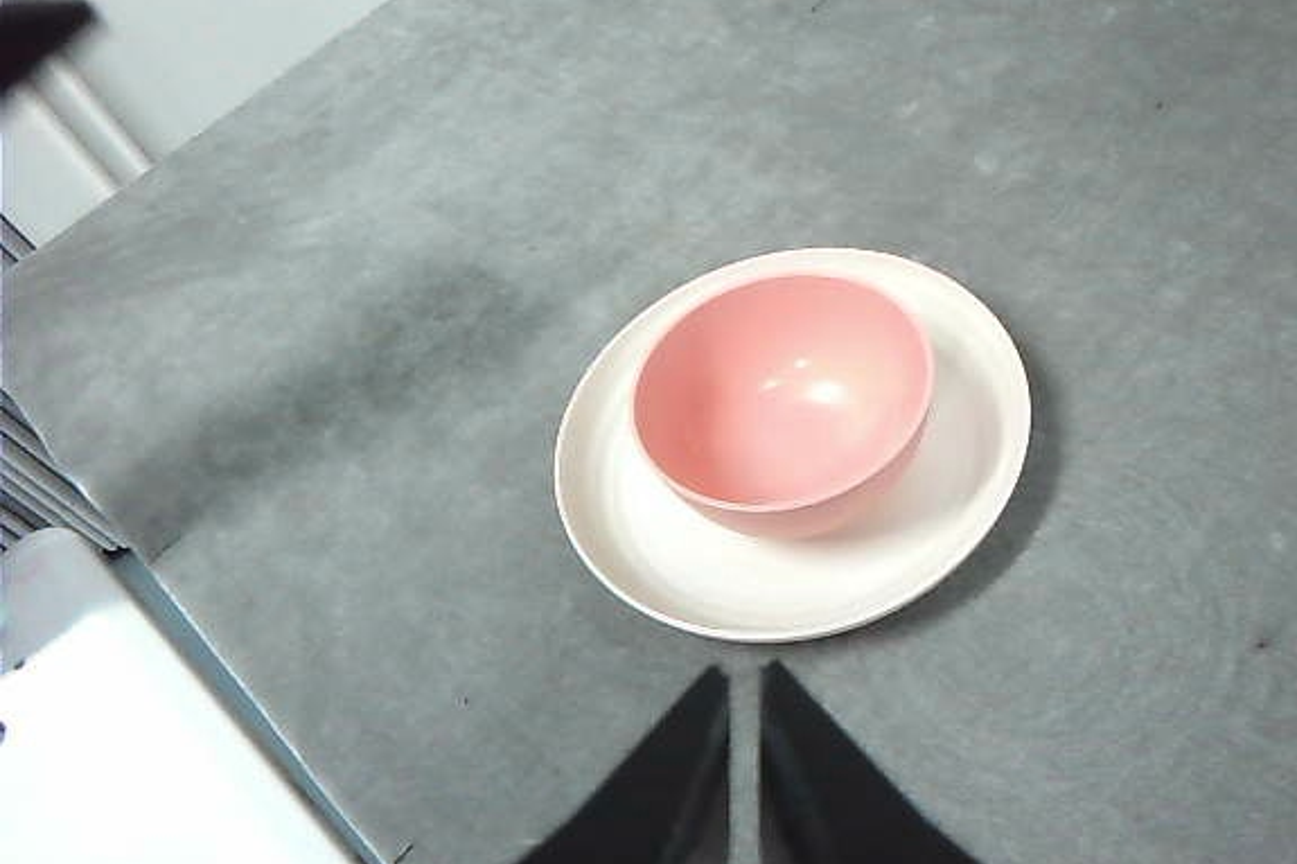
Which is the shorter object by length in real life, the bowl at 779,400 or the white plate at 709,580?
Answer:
the bowl
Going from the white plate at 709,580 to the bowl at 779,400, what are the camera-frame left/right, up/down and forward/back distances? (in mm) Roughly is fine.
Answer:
29 mm right, 74 mm up and 33 mm forward
